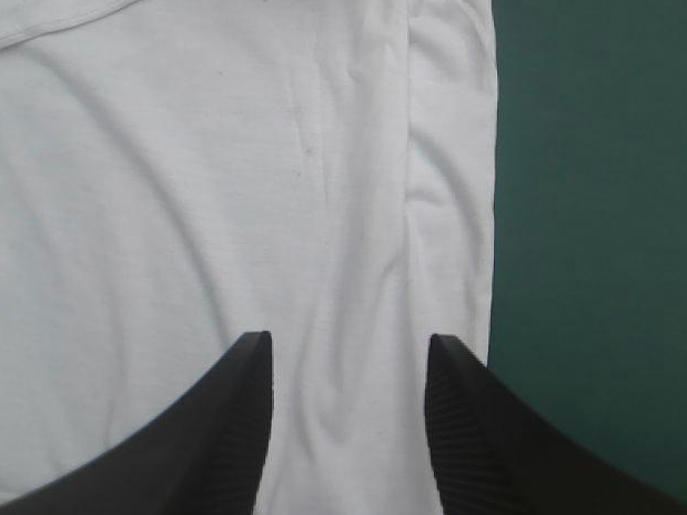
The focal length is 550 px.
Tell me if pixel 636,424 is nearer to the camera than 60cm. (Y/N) Y
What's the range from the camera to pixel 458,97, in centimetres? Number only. 30.7
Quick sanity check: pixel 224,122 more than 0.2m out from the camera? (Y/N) Y
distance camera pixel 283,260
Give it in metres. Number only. 0.317
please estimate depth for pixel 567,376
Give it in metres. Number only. 0.301
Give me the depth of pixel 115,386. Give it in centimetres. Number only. 33.2
